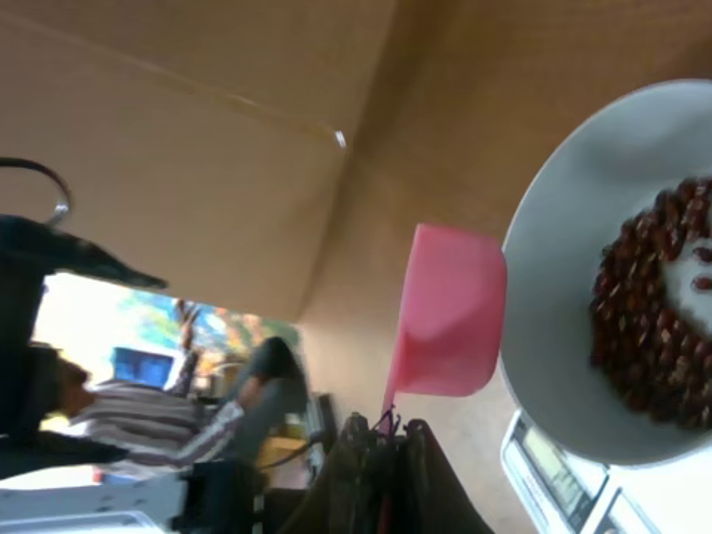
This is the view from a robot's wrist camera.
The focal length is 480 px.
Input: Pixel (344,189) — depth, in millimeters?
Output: ~890 mm.
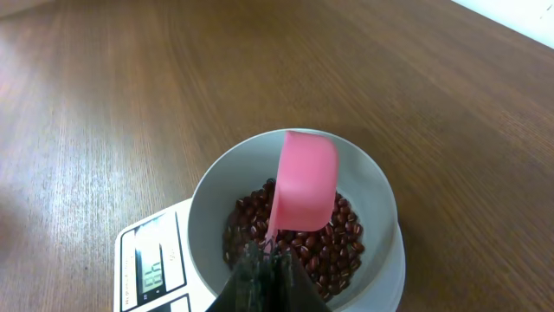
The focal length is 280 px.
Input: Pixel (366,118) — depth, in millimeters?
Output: ~308 mm.
